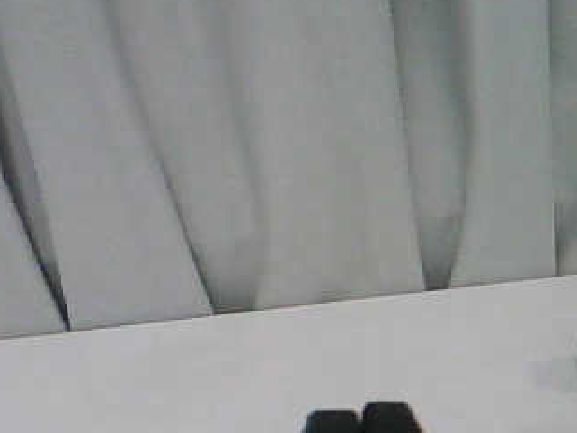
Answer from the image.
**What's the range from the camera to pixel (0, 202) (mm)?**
619mm, roughly.

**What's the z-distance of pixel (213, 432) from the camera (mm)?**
Somewhere near 510mm.

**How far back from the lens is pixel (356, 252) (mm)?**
Pixel (356, 252) sits about 627mm away.

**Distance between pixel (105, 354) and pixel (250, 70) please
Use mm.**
About 218mm, straight-line.

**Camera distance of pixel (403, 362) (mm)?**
Depth: 551mm.

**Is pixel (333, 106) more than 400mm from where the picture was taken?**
yes

